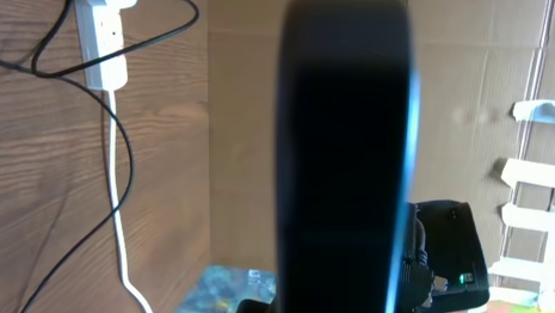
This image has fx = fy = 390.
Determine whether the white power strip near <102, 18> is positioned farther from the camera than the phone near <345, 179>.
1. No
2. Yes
2. Yes
